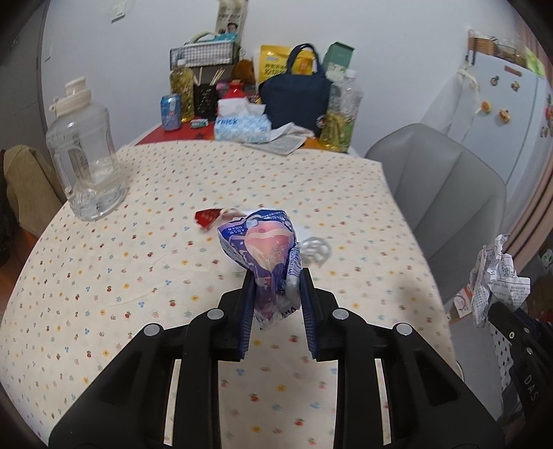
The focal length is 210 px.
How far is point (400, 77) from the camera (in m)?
0.710
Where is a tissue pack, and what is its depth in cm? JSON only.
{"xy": [241, 128], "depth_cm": 47.3}
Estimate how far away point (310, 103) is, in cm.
53.6
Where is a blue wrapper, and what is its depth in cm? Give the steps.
Location: (260, 240)
Opposite edges: (247, 216), (293, 311)
Span in the image = √((293 - 247)² + (311 - 216)²) = 106 px
Physical span ≈ 6.7 cm
Depth = focal length × physical span / span in the image = 210 × 6.7 / 106 = 13.3 cm
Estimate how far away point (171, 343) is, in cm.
6.4
